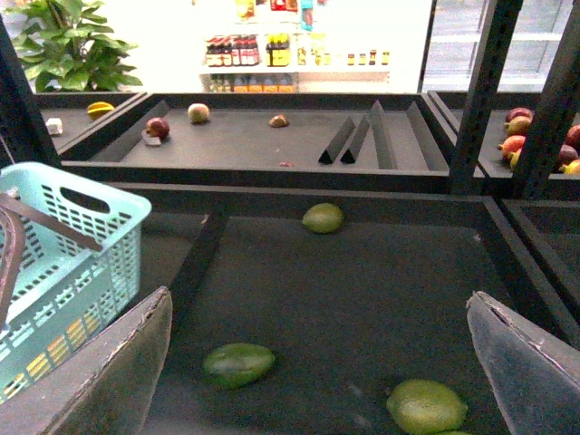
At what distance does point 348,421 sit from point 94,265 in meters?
0.391

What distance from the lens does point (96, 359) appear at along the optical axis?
0.070 m

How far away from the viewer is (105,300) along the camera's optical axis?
1.734 ft

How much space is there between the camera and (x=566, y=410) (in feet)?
0.224

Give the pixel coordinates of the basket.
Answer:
(63, 263)

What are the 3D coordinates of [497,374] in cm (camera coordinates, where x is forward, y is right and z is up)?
(8.6, 5.0, -3.7)

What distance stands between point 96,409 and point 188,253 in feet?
2.242

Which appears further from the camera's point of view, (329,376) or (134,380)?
(329,376)

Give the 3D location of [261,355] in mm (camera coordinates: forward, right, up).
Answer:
(508, -41, -189)

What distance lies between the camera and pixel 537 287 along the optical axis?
0.579 meters

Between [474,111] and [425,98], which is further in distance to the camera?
[425,98]

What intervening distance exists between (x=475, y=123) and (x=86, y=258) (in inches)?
29.75

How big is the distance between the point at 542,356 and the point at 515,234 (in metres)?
0.736

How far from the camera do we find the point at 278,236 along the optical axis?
822 mm

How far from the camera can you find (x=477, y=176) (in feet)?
2.712

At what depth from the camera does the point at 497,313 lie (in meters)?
0.087

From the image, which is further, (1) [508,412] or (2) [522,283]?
(2) [522,283]

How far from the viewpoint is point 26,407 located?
0.196 feet
